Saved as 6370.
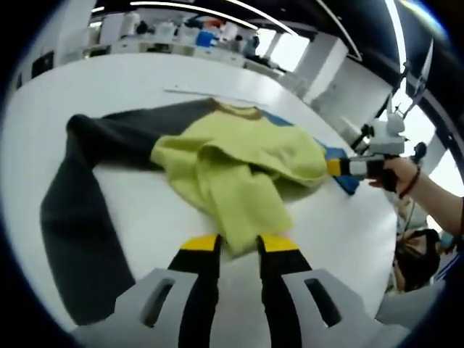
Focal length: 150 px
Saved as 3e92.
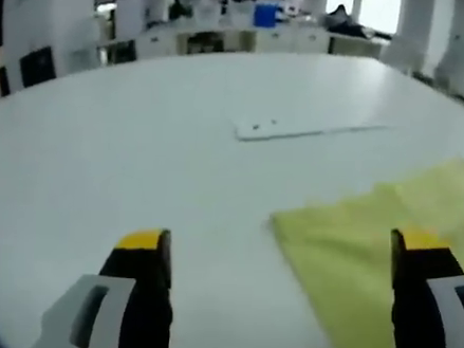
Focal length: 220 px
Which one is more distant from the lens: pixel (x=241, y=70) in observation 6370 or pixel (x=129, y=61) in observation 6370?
pixel (x=241, y=70) in observation 6370
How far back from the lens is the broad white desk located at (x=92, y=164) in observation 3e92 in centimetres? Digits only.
29
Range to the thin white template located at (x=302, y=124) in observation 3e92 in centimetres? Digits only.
36
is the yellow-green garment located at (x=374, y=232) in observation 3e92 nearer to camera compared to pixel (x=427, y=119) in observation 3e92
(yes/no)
Yes
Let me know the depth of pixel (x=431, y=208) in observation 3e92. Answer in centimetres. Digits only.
18
